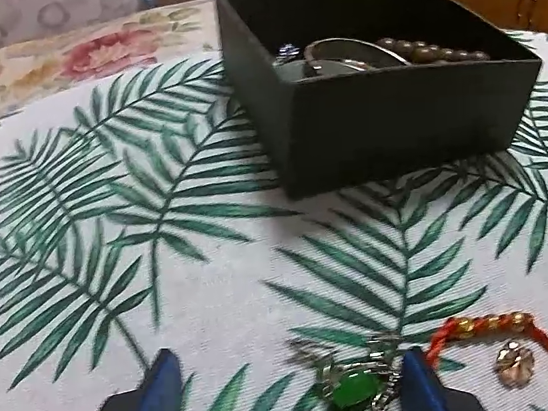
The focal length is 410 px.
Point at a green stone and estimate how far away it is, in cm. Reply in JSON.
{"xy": [360, 385], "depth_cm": 12.0}
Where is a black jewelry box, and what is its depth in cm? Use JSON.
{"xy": [327, 132], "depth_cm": 14.5}
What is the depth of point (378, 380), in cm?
12.1
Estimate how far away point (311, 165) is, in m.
0.156
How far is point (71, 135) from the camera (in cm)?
20.6
